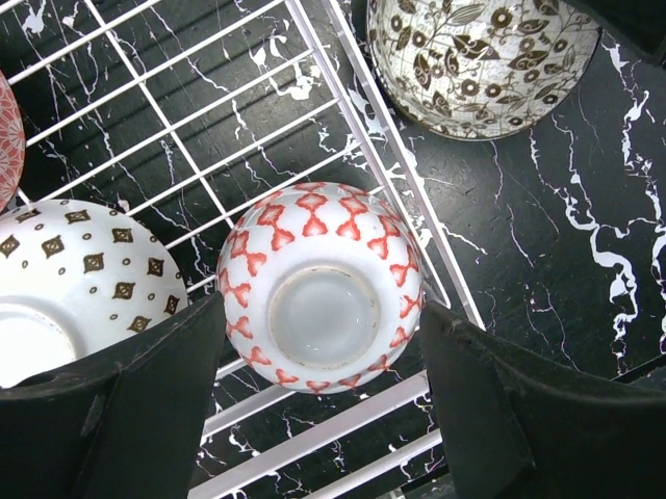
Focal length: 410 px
remaining gripper advance to the leaf-patterned bowl at pixel x=477, y=70 in centimeters? Digits only.
13.4

Tell me the sideways offset of the leaf-patterned bowl at pixel x=477, y=70 relative to the end effector. (in centimeters) Digits only. Use signs: + is left.
-8.2

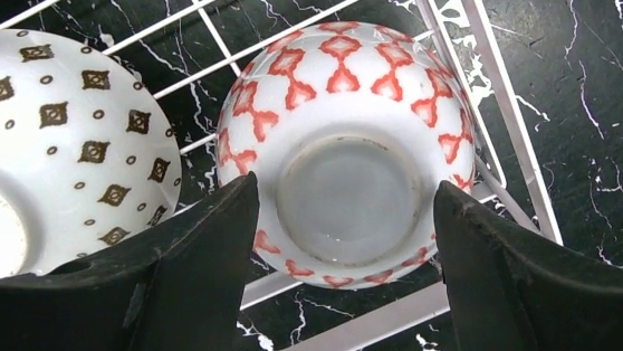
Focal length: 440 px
remaining gripper advance to the bowl at pixel x=346, y=116 in centimeters? Digits only.
1.5

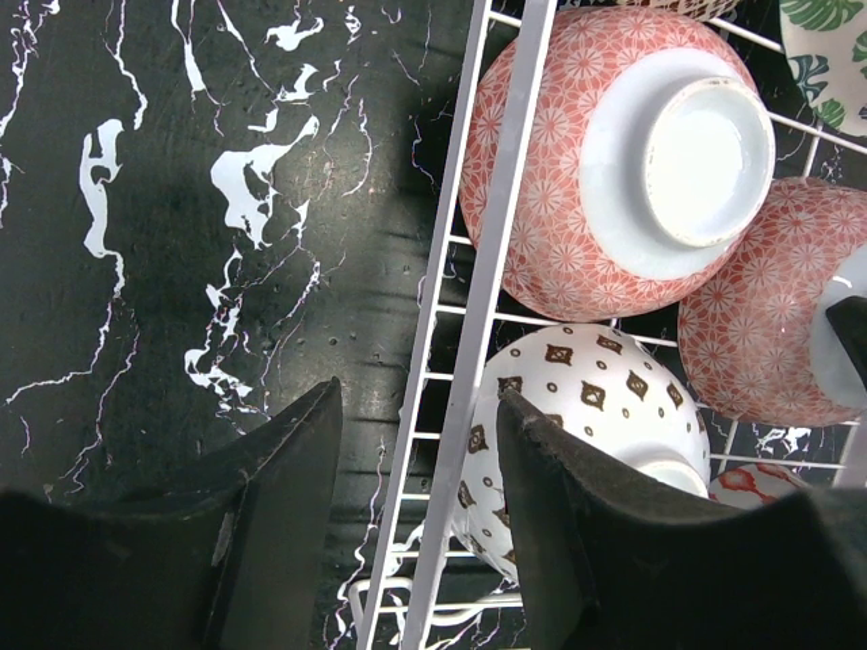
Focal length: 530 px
remaining gripper advance to the leaf-patterned bowl at pixel x=822, y=30 in centimeters? Digits only.
14.4

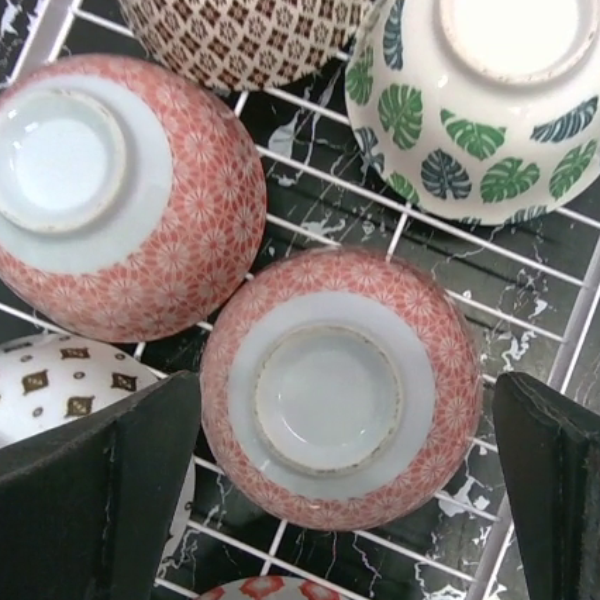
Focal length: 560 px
remaining gripper advance to the leaf-patterned bowl at pixel x=490, y=82 in centimeters? Digits only.
9.6

